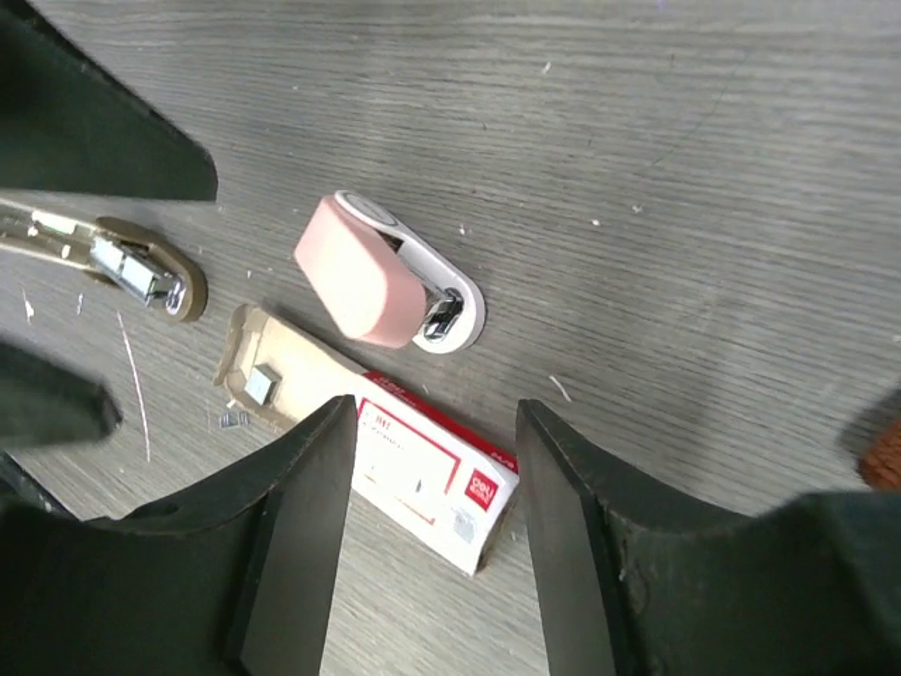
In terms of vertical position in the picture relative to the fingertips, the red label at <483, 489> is further down.
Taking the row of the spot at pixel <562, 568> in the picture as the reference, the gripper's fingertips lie above it.
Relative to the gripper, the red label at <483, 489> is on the right.
